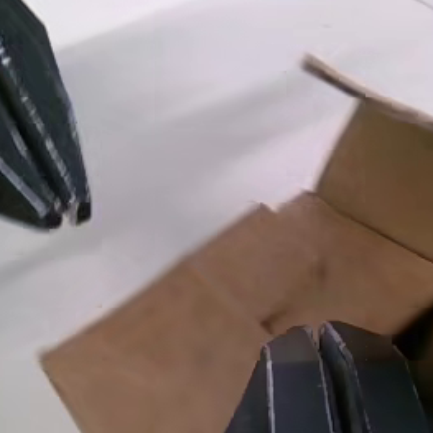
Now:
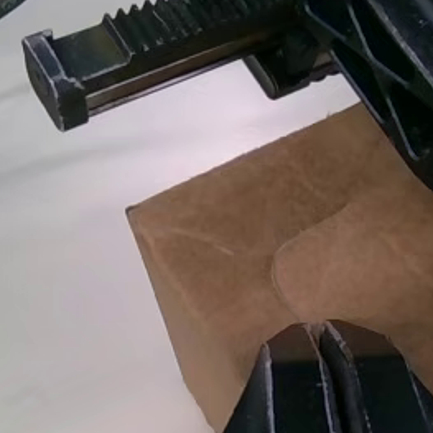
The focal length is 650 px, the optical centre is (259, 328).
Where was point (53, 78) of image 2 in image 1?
moved
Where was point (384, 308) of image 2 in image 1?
hidden
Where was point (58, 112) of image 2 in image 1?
moved
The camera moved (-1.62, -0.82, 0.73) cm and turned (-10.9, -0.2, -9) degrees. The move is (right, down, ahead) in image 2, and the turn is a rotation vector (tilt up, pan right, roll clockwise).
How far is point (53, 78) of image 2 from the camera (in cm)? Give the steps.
Same point in image 1: it moved, so can't triangulate
Depth by eye ≈ 9.7 cm
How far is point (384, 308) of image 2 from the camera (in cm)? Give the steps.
Same point in image 1: hidden, so can't triangulate
Depth by eye ≈ 10.7 cm
